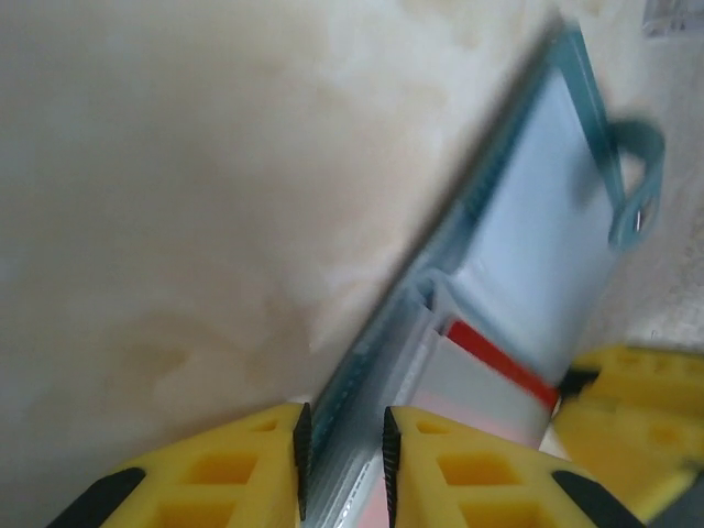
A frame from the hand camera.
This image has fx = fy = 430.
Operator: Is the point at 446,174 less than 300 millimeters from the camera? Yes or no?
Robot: yes
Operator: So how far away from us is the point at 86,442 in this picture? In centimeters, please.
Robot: Roughly 7.0 centimeters from the viewpoint.
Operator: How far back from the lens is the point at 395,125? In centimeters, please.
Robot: The point at 395,125 sits about 9.1 centimeters away.
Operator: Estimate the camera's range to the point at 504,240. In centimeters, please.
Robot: Looks like 11.7 centimeters.
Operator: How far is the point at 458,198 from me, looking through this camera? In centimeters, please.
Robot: Maybe 11.0 centimeters.
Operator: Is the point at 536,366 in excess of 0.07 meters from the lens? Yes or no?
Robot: yes
